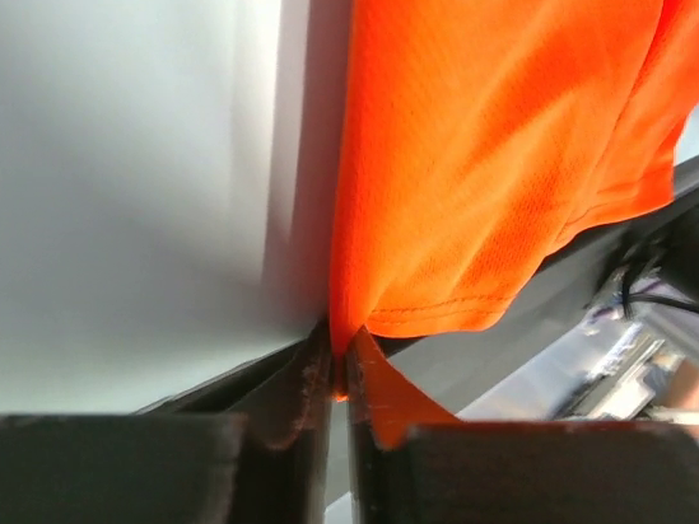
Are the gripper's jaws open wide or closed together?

The gripper's jaws are closed, or very nearly so.

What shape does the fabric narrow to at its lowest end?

It narrows to a pointed corner.

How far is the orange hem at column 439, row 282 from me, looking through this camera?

165 millimetres

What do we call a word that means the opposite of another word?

A word with the opposite meaning is called an antonym.

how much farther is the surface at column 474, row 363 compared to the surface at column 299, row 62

185 millimetres

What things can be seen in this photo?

Orange cloth, dark gripper jaws, a pale surface with a dark edge, a dark cable, blurry background clutter

